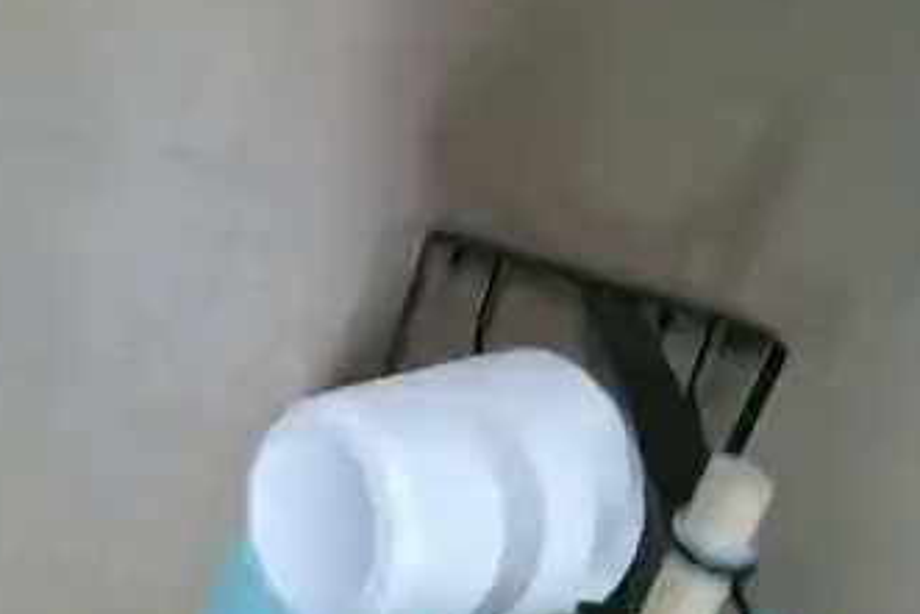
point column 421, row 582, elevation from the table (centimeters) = 15.2
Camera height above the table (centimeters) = 37.1
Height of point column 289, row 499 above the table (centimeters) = 14.4
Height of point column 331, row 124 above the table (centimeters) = 0.0
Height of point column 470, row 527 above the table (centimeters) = 14.6
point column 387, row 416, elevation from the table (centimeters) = 13.3
